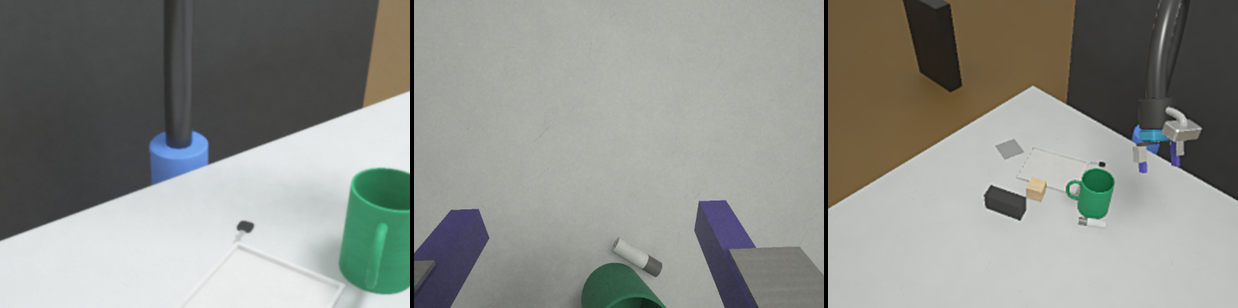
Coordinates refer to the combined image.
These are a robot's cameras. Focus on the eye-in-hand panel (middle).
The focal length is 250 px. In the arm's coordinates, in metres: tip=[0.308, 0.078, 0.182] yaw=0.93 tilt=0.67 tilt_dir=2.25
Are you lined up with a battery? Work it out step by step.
Battery: at (636, 257)
Spot straight below the gripper: (574, 201)
Error right in the image: about 0.080 m
Error up in the image: about -0.076 m
Image right, in the arm's axes = (cos(yaw), sin(yaw)) = (cos(0.93), sin(0.93)) = (0.598, 0.802)
Image up, in the arm's axes = (-sin(yaw), cos(yaw)) = (-0.802, 0.598)
Move = error right * image right + error up * image up = 0.080 * (0.598, 0.802) + (-0.076) * (-0.802, 0.598) = (0.109, 0.019) m
New position = tip + move = (0.308, 0.078) + (0.109, 0.019) = (0.417, 0.097) m
Distance to move = sqrt(0.109^2 + 0.019^2) = 0.111 m
Lined up (within 0.02 m)? 0.111 >= 0.02, so no
